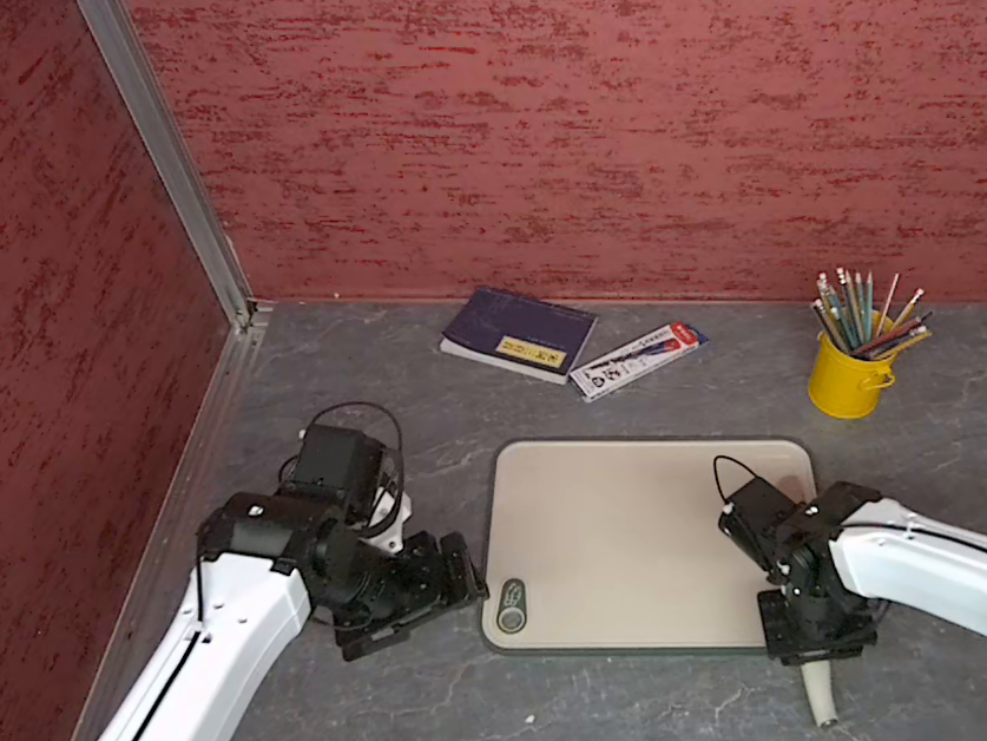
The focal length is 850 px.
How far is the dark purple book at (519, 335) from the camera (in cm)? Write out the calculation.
Opposite edges: (455, 319), (583, 351)
Physical span ≈ 18.9 cm
Span in the image = √((583 - 455)² + (351 - 319)²) = 132 px
Depth = focal length × physical span / span in the image = 850 × 18.9 / 132 = 121.7 cm
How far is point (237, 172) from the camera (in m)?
1.101
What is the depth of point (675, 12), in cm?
92.6
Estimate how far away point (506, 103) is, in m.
1.016
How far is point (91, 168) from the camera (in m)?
0.923
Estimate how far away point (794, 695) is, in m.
0.882
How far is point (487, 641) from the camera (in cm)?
91.3
